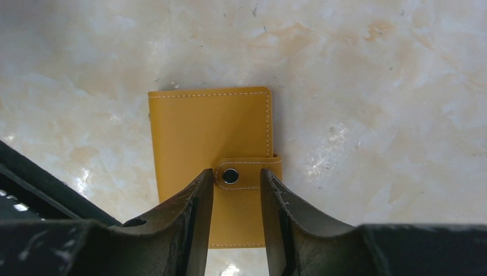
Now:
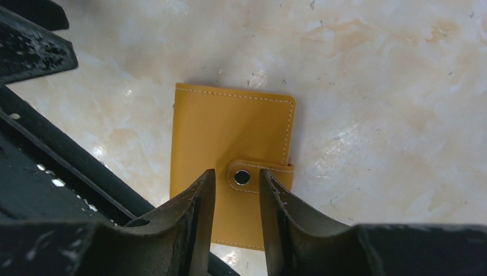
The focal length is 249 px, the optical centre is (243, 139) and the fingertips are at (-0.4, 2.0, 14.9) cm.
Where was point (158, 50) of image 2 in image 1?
[111, 65]
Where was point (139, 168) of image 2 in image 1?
[103, 185]
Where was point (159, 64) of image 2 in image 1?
[114, 79]
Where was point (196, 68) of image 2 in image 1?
[150, 81]
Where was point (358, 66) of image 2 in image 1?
[304, 68]
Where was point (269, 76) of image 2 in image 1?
[220, 83]
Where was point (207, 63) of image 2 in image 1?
[160, 75]
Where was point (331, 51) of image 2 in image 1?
[277, 55]
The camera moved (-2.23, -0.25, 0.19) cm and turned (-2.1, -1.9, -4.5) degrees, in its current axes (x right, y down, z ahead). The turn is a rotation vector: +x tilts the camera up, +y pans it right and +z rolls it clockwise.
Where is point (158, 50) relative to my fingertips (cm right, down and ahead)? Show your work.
Match in image 1: (111, 65)
Lens distortion: small
Without the rotation = (111, 65) rotated by (2.1, 1.9, 4.5) degrees = (126, 46)
Parallax in x = 126 - 158 = -32 px
Pixels from centre = 126 - 243 = -117 px
Depth = (focal length * move right - pixels from centre * move ahead) / parallax = (249 * (-2.23) - (-117) * 0.19) / (-32) = (-555.27 - (-22.23)) / (-32) = -533.04 / (-32) = 16.7 cm
Right of the camera = (x - centre x) * depth / focal length = (158 - 243) * 16.7 / 249 = -5.7 cm
Down from the camera = (y - centre y) * depth / focal length = (50 - 139) * 16.7 / 249 = -6.0 cm
Offset = (right, down, depth) - fingertips = (-5.7, -6.0, 16.7) - (-0.4, 2.0, 14.9) = (-5.3, -8.0, 1.8) cm
Is that point where the fingertips would close? no
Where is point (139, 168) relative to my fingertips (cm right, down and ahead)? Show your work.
Match in image 1: (103, 185)
Lens distortion: small
Without the rotation = (103, 185) rotated by (2.1, 1.9, 4.5) degrees = (112, 164)
Parallax in x = 112 - 139 = -27 px
Pixels from centre = 112 - 243 = -131 px
Depth = (focal length * move right - pixels from centre * move ahead) / parallax = (249 * (-2.23) - (-131) * 0.19) / (-27) = (-555.27 - (-24.89)) / (-27) = -530.38 / (-27) = 19.6 cm
Right of the camera = (x - centre x) * depth / focal length = (139 - 243) * 19.6 / 249 = -8.2 cm
Down from the camera = (y - centre y) * depth / focal length = (168 - 139) * 19.6 / 249 = 2.3 cm
Offset = (right, down, depth) - fingertips = (-8.2, 2.3, 19.6) - (-0.4, 2.0, 14.9) = (-7.8, 0.3, 4.7) cm
Is that point where the fingertips would close? no
